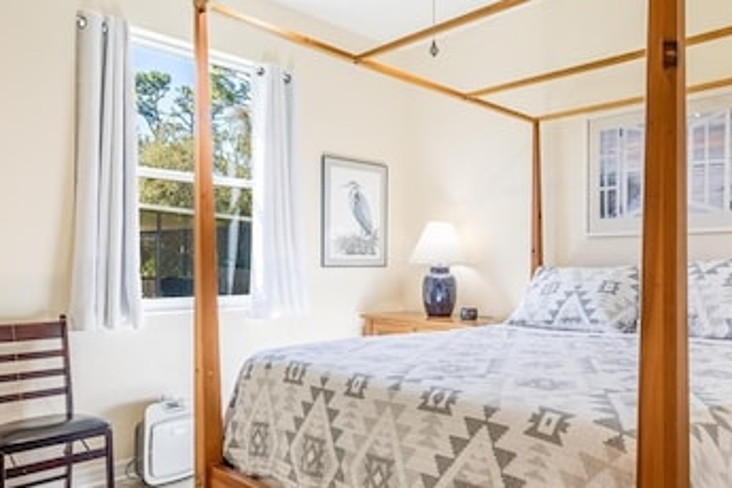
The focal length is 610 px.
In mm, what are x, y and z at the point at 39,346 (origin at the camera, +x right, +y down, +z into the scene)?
(-1468, 474, 2894)

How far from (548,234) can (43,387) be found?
275 centimetres

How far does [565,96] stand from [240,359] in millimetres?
2486

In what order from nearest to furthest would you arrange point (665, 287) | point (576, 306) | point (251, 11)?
1. point (665, 287)
2. point (576, 306)
3. point (251, 11)

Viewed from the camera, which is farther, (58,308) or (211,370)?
(58,308)

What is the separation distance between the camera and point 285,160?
3.80 meters

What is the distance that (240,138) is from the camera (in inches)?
150

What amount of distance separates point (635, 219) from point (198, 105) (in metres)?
2.27

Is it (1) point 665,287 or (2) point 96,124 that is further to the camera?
(2) point 96,124

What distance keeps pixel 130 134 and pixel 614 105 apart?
2.49m

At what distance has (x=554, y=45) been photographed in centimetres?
362

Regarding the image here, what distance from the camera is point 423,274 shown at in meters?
4.45

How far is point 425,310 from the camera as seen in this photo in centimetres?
409

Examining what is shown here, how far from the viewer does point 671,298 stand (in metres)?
0.98

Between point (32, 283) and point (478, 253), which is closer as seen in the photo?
point (32, 283)

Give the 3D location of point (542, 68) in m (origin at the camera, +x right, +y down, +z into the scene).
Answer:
(1.09, -1.06, 3.68)

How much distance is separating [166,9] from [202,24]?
145cm

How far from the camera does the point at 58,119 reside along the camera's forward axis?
3.04 meters

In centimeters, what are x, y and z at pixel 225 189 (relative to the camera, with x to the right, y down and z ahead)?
(-82, -32, 375)

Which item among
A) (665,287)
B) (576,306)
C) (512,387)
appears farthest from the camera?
(576,306)

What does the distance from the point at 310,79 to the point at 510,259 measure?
5.71ft

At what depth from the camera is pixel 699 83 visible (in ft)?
9.54

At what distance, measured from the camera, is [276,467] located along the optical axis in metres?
1.86
